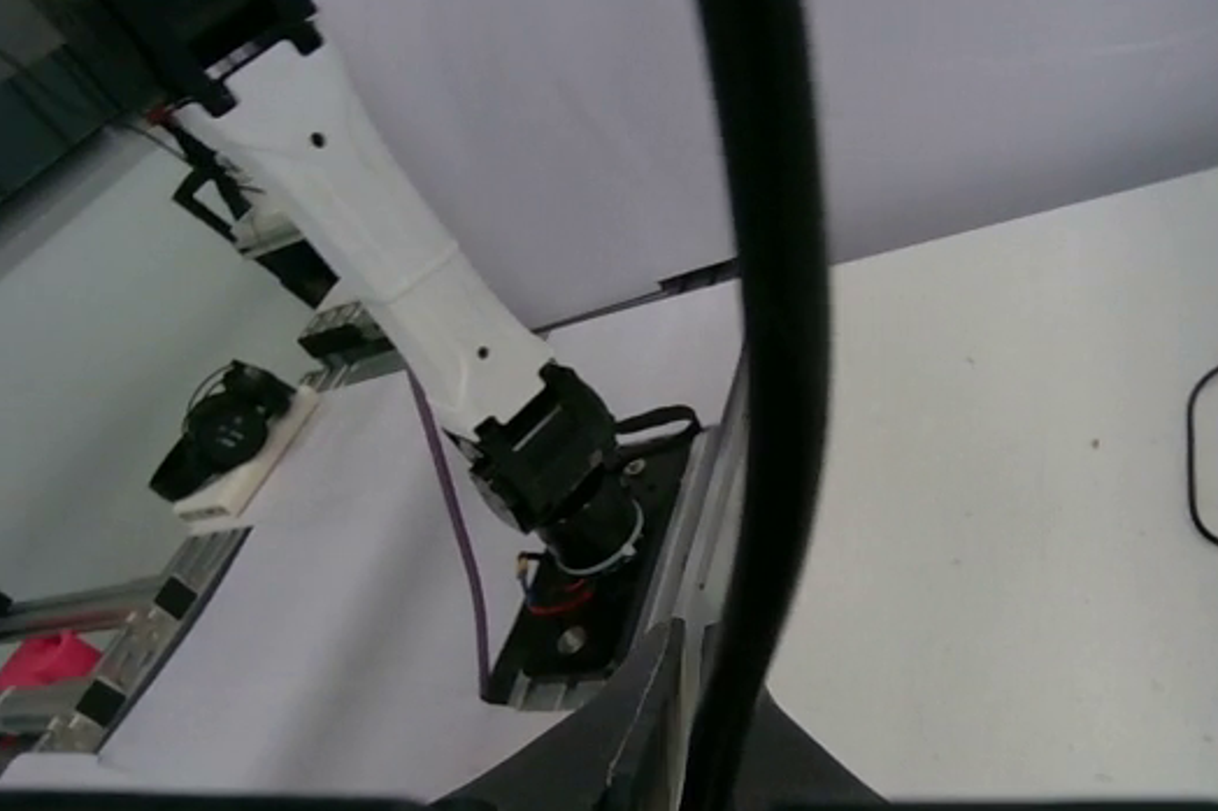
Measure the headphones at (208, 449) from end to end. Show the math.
Real span ~ 15.6 cm
Endpoints: (176, 500), (260, 370)
Span in pixels = sqrt((260 - 176)**2 + (500 - 370)**2) = 155 px
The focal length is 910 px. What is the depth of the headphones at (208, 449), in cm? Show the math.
Depth = focal length * real span / span in pixels = 910 * 15.6 / 155 = 91.6 cm
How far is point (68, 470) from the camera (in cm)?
219.0
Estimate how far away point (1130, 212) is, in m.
0.62
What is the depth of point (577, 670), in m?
0.55
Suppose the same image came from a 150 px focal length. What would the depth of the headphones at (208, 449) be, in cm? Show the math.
Depth = focal length * real span / span in pixels = 150 * 15.6 / 155 = 15.1 cm
